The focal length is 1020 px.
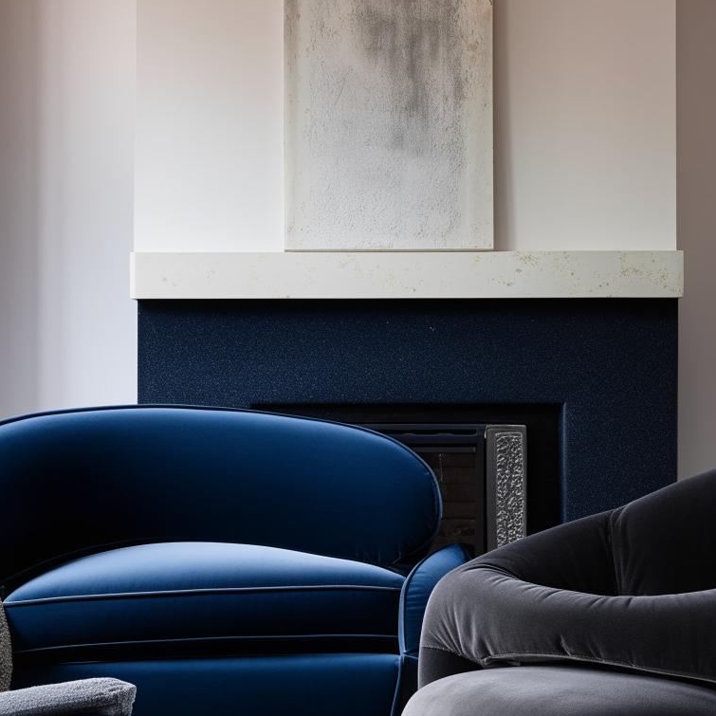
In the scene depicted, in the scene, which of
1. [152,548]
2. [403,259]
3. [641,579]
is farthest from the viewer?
[403,259]

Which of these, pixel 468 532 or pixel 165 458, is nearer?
pixel 165 458

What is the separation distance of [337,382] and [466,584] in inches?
59.6

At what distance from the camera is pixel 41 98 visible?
3486 mm

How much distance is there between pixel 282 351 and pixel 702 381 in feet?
4.45

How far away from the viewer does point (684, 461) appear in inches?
129

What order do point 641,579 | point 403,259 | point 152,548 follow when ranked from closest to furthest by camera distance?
1. point 641,579
2. point 152,548
3. point 403,259

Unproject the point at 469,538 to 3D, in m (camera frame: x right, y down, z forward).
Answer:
(0.36, 0.58, 3.25)

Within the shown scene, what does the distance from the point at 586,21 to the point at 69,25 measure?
1.69 meters

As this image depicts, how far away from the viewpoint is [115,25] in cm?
349

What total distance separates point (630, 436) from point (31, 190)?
2116 mm

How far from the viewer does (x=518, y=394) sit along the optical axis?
3174 mm

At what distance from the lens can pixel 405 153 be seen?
3177mm

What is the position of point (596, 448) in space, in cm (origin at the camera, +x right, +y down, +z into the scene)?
(75, 28, 314)

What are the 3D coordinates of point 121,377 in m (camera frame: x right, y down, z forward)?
(-0.79, 0.07, 3.45)

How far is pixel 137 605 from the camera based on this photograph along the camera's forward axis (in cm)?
218

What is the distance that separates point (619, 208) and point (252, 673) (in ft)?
5.96

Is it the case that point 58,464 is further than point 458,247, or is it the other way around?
point 458,247

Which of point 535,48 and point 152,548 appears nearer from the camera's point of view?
point 152,548

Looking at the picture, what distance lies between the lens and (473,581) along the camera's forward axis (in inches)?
68.2

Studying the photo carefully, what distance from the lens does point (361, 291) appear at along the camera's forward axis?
3140 millimetres

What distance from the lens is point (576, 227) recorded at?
3157mm

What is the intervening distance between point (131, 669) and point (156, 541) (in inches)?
19.6
